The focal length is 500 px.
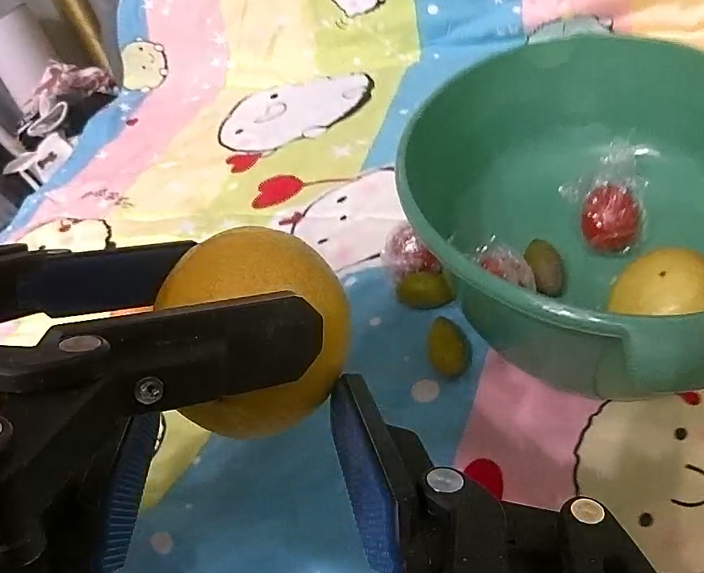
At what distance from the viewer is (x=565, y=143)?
0.916ft

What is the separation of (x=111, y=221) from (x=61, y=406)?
0.411m

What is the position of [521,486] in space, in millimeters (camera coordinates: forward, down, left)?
(175, 76, -68)

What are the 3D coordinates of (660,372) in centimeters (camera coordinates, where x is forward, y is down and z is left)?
(12.3, 2.5, -9.1)

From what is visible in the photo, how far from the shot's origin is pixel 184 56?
0.585 m

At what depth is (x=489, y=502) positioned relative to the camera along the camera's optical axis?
3.03 inches

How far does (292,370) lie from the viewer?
0.100 m

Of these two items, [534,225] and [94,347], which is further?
[534,225]

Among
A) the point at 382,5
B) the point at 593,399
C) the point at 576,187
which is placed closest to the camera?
the point at 593,399

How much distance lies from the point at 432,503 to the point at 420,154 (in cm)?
18.5

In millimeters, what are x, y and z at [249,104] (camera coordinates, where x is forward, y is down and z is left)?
(510, -198, 107)

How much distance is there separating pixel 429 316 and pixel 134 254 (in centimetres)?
15.6

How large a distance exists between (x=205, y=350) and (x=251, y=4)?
57.2cm

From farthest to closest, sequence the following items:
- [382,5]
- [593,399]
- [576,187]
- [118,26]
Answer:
[118,26] > [382,5] > [576,187] > [593,399]

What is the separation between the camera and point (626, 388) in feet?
0.543

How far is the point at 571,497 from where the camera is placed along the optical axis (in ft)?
0.539

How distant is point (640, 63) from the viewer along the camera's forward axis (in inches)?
9.19

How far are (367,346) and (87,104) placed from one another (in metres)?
0.708

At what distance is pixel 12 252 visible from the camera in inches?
5.07

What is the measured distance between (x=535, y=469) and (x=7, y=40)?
128.0 centimetres

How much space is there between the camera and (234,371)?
9.0 centimetres

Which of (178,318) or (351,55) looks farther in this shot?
(351,55)

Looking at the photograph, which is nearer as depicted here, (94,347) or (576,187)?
(94,347)
